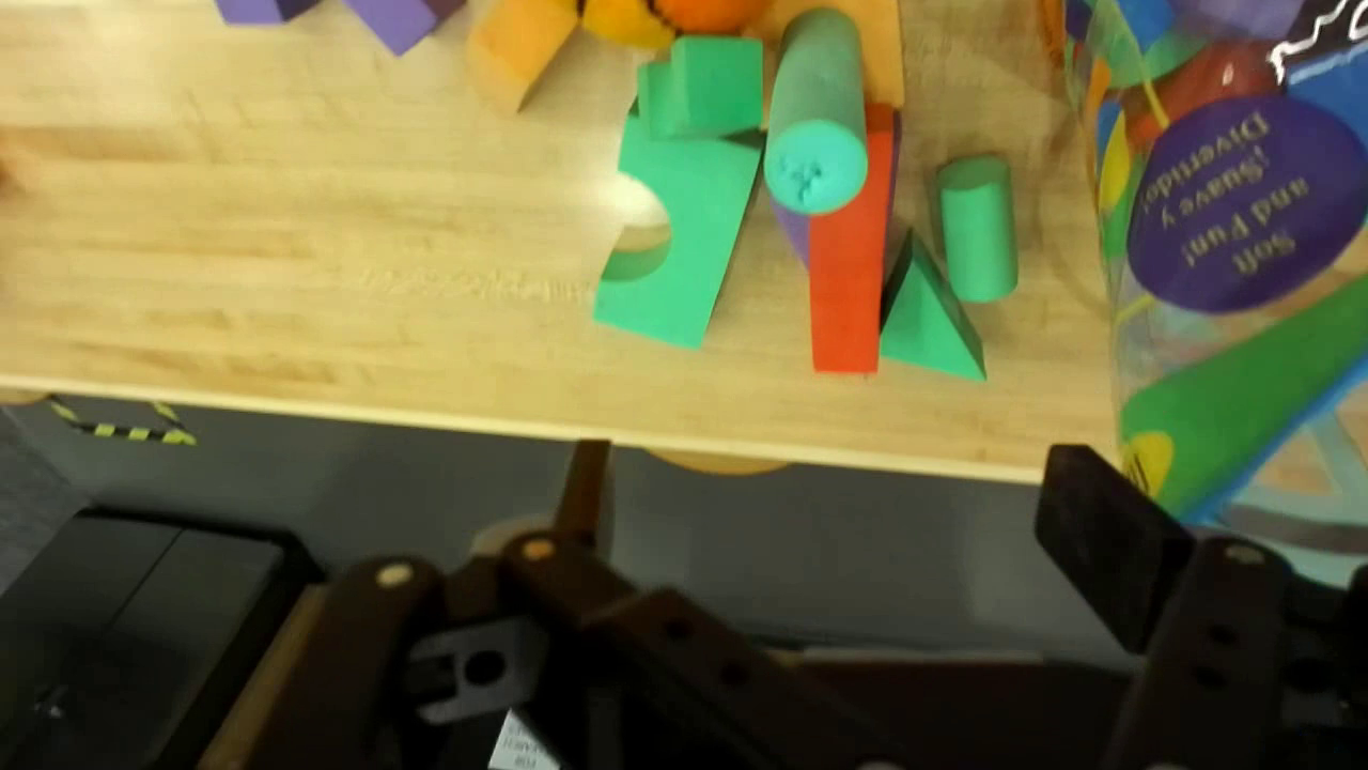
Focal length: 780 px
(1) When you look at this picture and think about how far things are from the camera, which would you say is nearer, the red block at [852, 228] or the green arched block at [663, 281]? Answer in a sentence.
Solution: The red block is closer to the camera.
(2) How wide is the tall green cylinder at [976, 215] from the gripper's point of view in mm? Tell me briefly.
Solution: Close to 35 mm.
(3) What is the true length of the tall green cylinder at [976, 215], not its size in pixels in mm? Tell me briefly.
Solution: Around 79 mm, longest side.
